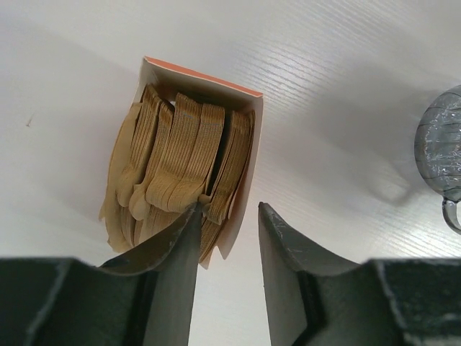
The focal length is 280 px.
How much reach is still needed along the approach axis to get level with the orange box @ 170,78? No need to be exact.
Along the tool axis, the orange box @ 170,78 sits beyond the tool tip by 41 millimeters.
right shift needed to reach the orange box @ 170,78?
No.
